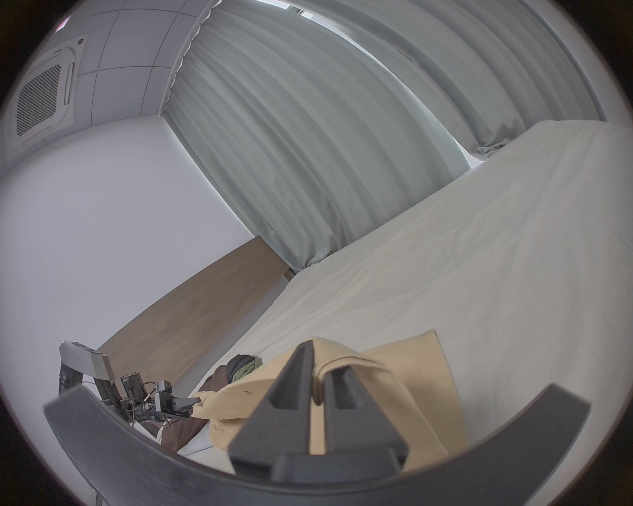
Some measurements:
Operator: Which is the far one, the spot at pixel (197, 238) or the spot at pixel (322, 112)?
Robot: Farther: the spot at pixel (197, 238)
Operator: If you measured straight from the spot at pixel (324, 332) to the spot at pixel (240, 138) with a ruler, what would you get?
Robot: About 139.0 cm, straight-line.
Operator: For this image, is the spot at pixel (324, 332) less than 70 cm away from the camera?
Robot: Yes
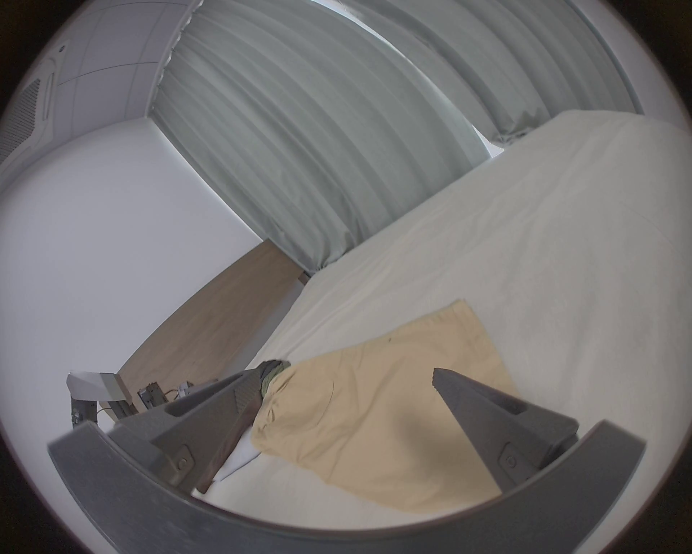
Operator: Which is the far one, the spot at pixel (233, 199) or the spot at pixel (289, 159)?
Robot: Farther: the spot at pixel (233, 199)
Operator: If you measured straight from the spot at pixel (365, 302) to the spot at pixel (346, 239) with a ruler, what would you get?
Robot: About 76.1 cm, straight-line.
Operator: For this image, is the spot at pixel (214, 189) less than 90 cm away from the camera?
Robot: No
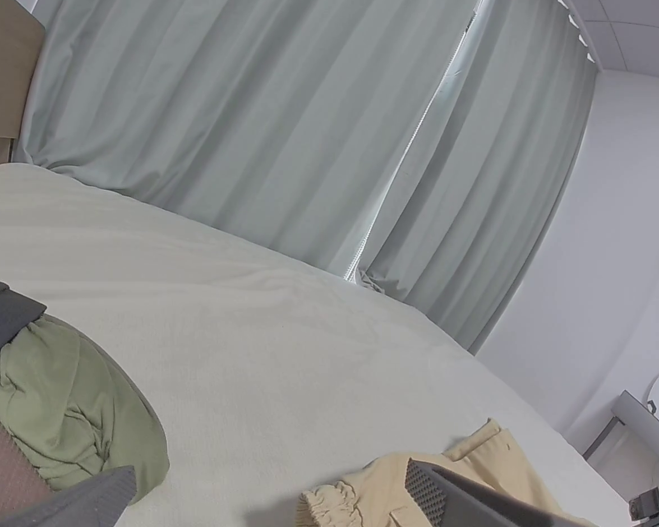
Operator: Which is the far one, the spot at pixel (491, 116) or the spot at pixel (58, 300)?
Robot: Farther: the spot at pixel (491, 116)
Operator: If you measured straight from the spot at pixel (58, 300) to the spot at pixel (275, 177) with a ruler, what would you get?
Robot: About 96.4 cm, straight-line.
Operator: For this image, is the spot at pixel (463, 360) less than 160 cm away from the camera?
Robot: Yes
